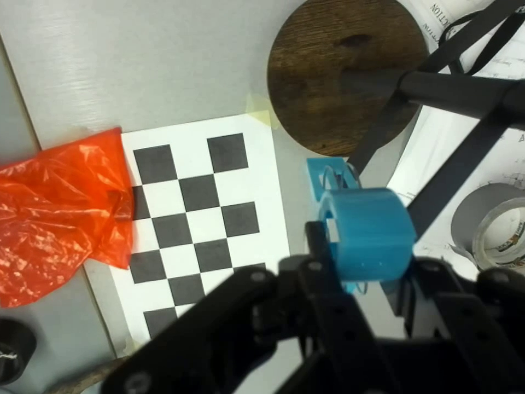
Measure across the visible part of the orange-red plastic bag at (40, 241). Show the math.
Actual span ≈ 14.7 cm
Edge pixels: (20, 162), (53, 290)
Span in pixels = sqrt((53 - 20)^2 + (290 - 162)^2) = 132 px
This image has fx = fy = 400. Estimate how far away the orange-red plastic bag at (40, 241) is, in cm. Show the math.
Distance from the camera = focal length * actual span / span in pixels = 400 * 14.7 / 132 = 44.5 cm
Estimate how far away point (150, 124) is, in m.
0.426
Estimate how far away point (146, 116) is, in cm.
42.4
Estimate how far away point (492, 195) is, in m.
0.458
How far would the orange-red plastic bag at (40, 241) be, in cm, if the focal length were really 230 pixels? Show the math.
Distance from the camera = focal length * actual span / span in pixels = 230 * 14.7 / 132 = 25.6 cm
